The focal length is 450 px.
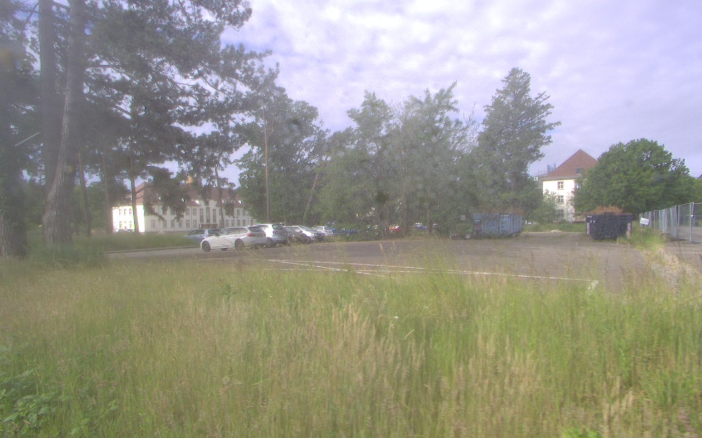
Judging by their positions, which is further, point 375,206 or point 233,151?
point 375,206

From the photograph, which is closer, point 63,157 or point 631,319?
point 631,319

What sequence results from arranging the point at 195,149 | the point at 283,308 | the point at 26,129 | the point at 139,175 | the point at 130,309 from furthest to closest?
the point at 139,175
the point at 26,129
the point at 195,149
the point at 283,308
the point at 130,309

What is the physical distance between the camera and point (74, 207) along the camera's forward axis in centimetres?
1500

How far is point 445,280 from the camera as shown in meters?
4.83

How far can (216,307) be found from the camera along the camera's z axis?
17.2ft

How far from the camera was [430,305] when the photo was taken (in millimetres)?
4730

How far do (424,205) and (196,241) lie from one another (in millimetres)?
20560

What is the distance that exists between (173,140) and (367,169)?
1773cm

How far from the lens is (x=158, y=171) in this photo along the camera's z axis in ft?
139

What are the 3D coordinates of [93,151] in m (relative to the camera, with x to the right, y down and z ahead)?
(-41.80, -10.59, 72.13)

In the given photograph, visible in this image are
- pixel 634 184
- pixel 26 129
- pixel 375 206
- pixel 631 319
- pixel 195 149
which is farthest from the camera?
pixel 634 184

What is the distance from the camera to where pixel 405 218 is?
3209cm

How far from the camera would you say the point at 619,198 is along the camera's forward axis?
215 ft

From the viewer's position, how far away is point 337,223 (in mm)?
36161

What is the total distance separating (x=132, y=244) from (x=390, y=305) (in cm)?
3319

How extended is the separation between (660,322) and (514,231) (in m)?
30.0

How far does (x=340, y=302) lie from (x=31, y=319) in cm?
354

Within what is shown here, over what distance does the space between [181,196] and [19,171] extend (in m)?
26.9

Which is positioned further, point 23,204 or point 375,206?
point 375,206

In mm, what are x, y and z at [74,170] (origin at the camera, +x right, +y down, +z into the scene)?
(-9302, -1572, 14920)

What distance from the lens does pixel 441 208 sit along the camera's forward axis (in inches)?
1221

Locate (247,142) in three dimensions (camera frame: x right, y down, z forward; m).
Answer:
(-4.64, -3.28, 20.13)
